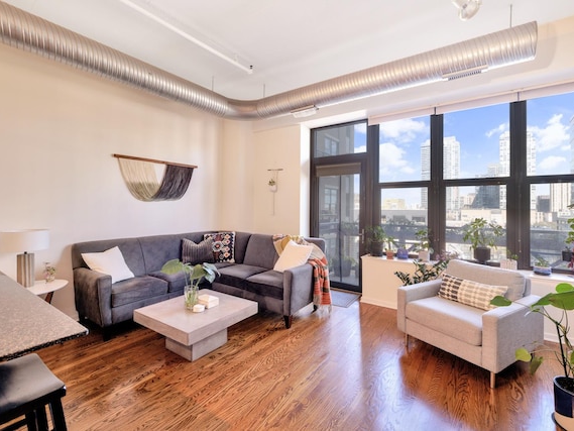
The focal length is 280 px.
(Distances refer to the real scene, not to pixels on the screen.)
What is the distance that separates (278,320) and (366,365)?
1.25m

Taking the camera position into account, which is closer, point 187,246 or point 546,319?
point 546,319

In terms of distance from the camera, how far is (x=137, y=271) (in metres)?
3.52

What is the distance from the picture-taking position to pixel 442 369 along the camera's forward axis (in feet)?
7.53

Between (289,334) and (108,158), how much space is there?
3070 millimetres

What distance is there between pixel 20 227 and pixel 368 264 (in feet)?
13.3

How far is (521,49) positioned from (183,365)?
12.7 ft

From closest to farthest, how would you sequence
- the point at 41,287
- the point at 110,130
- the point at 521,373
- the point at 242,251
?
the point at 521,373
the point at 41,287
the point at 110,130
the point at 242,251

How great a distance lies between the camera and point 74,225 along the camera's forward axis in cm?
325

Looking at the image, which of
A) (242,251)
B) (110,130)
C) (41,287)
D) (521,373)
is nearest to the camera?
(521,373)

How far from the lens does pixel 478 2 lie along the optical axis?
5.89ft

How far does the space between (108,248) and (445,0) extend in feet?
13.8

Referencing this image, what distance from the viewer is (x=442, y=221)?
12.1 ft

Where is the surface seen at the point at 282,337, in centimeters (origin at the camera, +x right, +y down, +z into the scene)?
(-4, 127, 289)

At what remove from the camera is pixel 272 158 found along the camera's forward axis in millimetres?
4819

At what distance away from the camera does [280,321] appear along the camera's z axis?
3.31 metres

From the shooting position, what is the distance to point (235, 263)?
4.25m

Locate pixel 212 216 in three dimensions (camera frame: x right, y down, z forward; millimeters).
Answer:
(-1302, 19, 4872)

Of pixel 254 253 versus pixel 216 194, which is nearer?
pixel 254 253

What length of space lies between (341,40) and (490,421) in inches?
134

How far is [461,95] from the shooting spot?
10.8ft

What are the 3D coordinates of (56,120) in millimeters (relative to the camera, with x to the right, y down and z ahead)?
(-2535, -1045, 3092)
